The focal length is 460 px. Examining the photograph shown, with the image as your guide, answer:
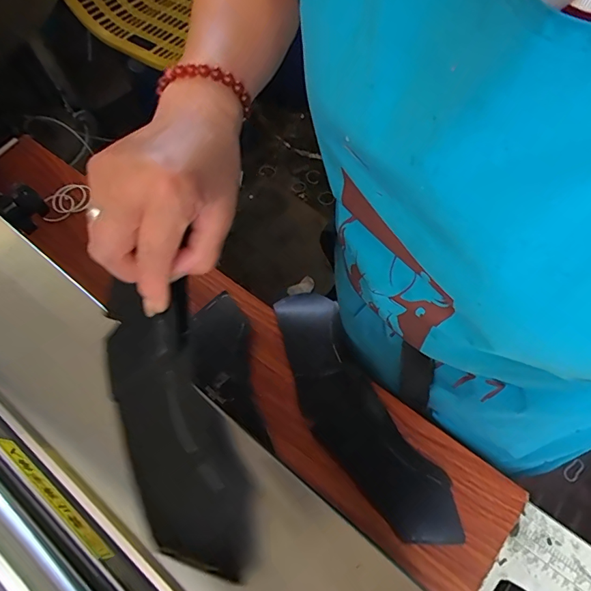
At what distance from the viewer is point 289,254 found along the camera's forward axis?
143.9cm

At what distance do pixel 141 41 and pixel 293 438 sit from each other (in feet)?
3.804

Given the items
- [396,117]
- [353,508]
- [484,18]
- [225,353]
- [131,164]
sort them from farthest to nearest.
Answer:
[225,353] → [353,508] → [131,164] → [396,117] → [484,18]

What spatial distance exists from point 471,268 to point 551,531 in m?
0.395

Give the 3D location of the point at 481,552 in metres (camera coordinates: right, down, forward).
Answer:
(0.178, 0.246, 0.436)

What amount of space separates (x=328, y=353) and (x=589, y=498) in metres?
0.961

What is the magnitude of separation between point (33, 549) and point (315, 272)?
1192 mm

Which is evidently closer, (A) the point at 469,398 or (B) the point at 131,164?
(B) the point at 131,164

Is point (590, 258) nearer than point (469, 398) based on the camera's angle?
Yes

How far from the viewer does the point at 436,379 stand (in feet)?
1.242

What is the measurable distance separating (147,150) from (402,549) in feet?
1.371

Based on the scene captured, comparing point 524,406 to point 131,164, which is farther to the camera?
point 524,406

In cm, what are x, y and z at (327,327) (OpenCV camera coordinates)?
(3.7, 3.8, 53.6)

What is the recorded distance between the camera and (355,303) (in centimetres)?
43.2

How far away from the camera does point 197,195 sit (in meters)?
0.250

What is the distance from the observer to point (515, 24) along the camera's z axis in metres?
0.127

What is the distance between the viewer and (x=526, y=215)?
0.151 metres

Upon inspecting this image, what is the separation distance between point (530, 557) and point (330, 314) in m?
0.312

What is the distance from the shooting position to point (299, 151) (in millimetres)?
1602

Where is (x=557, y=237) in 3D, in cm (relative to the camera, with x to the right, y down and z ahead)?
(8.7, -1.9, 15.1)

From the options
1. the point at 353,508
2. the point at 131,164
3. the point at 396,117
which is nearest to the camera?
the point at 396,117

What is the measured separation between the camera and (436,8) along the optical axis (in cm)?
16.4

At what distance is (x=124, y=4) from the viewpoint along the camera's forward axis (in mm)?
1320
